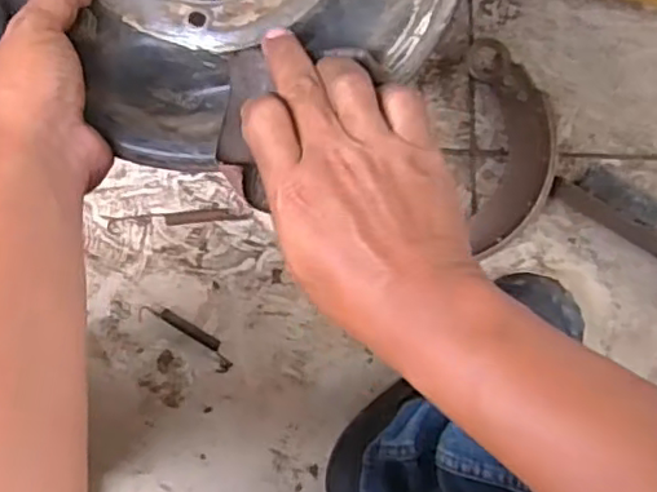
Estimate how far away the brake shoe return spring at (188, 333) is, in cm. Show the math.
Opposite edges: (151, 307), (228, 369)
Actual size: about 9.1 cm
Size in the image = sqrt((228 - 151)^2 + (369 - 307)^2) = 99 px
Focal length: about 750 px
Depth = focal length * actual size / size in the image = 750 * 9.1 / 99 = 68.9 cm
